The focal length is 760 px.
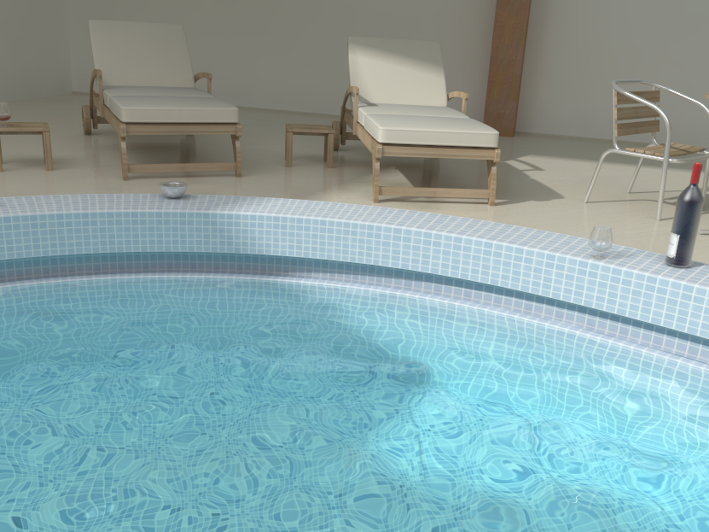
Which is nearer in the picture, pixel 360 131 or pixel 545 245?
pixel 545 245

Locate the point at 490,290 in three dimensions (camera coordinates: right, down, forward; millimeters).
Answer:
(645, 118, 3584)

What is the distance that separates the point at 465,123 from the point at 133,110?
6.38 feet

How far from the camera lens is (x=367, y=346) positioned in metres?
3.06

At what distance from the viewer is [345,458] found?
226 cm

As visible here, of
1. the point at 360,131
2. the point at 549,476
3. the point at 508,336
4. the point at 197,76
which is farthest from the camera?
the point at 197,76

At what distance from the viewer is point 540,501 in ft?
6.89

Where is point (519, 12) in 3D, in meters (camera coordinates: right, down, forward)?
(1.51, -2.32, 6.99)

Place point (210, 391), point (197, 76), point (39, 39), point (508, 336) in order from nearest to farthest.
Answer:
point (210, 391) < point (508, 336) < point (197, 76) < point (39, 39)

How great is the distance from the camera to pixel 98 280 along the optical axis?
11.9 ft

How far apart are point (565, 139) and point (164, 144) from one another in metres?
3.84

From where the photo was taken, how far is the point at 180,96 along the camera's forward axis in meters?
5.15

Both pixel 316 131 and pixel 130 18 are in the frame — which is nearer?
pixel 316 131

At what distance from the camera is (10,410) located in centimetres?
243

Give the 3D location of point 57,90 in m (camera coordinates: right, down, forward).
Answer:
(-3.27, -1.92, 8.44)

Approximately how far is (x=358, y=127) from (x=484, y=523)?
11.2 ft

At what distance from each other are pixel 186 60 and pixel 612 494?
4779 millimetres

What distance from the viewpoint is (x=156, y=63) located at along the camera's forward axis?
574cm

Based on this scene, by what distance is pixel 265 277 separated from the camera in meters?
3.76

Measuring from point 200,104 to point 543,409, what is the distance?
301 centimetres

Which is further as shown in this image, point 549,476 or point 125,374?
point 125,374

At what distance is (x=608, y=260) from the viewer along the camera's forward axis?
3.21 m

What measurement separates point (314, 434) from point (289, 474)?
9.3 inches
